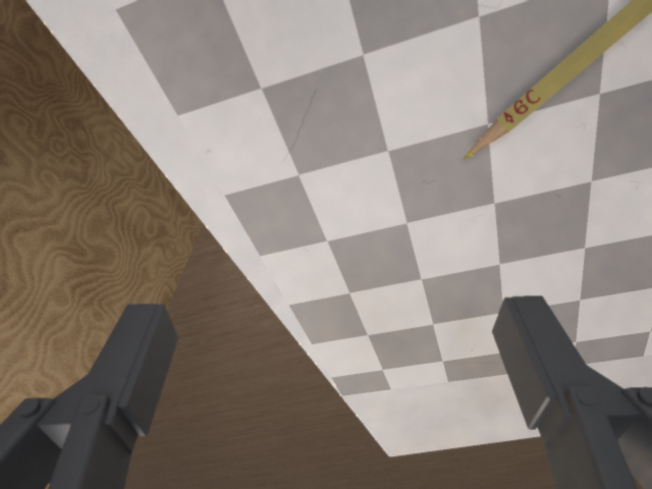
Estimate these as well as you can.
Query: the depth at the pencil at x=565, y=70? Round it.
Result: roughly 13cm
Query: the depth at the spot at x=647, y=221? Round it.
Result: roughly 18cm
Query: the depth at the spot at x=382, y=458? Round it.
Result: roughly 221cm
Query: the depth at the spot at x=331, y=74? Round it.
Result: roughly 14cm
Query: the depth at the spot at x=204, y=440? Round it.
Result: roughly 215cm
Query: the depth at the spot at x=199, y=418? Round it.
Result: roughly 199cm
